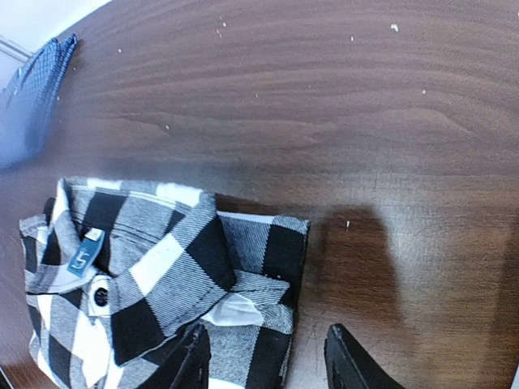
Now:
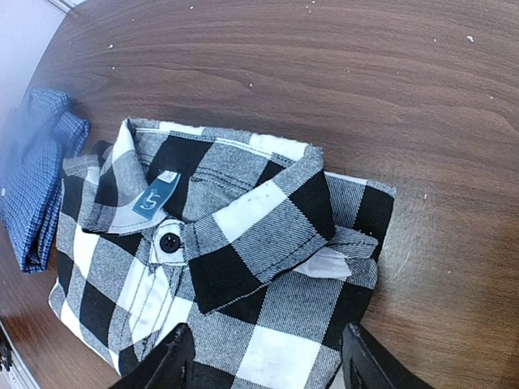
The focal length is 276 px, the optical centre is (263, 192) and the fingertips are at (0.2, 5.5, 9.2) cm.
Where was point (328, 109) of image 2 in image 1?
[238, 142]
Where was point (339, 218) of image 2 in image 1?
[246, 262]
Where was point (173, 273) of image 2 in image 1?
[107, 325]
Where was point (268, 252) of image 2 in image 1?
[174, 305]
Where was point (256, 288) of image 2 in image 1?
[162, 342]
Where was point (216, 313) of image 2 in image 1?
[144, 361]
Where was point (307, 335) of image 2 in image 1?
[231, 380]
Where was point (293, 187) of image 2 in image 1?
[188, 239]
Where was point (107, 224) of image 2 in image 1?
[48, 285]
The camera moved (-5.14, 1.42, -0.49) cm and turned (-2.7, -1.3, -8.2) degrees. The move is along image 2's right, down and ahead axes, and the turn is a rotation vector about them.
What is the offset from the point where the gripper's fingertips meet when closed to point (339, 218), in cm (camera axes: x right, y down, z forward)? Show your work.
Match in image 1: (246, 262)
Lens distortion: small
Corrected for the turn = (246, 262) rotated by (2.7, 1.3, 8.2) degrees = (244, 246)
Disparity in x = 244 - 339 = -95 px
Pixels from centre = 244 - 263 = -19 px
Depth = (focal length × move right - pixels from centre × move ahead) / disparity = (276 × (-5.14) - (-19) × (-0.49)) / (-95) = (-1418.64 - 9.31) / (-95) = -1427.95 / (-95) = 15.0 cm
Right of the camera = (x - centre x) × depth / focal length = (339 - 263) × 15.0 / 276 = 4.1 cm
Down from the camera = (y - centre y) × depth / focal length = (218 - 192) × 15.0 / 276 = 1.4 cm
Offset = (right, down, depth) - fingertips = (4.1, 1.4, 15.0) - (0.2, 5.5, 9.2) = (3.9, -4.1, 5.8) cm
Is that point where the fingertips would close? no
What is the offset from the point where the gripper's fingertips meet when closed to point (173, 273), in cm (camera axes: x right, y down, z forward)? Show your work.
Match in image 1: (107, 325)
Lens distortion: too large to triangulate
Depth by eye ≈ 14.9 cm
Right of the camera ≈ -5.2 cm
Down from the camera ≈ 4.7 cm
Offset = (right, down, depth) - fingertips = (-5.2, 4.7, 14.9) - (0.2, 5.5, 9.2) = (-5.4, -0.8, 5.7) cm
Is that point where the fingertips would close? no
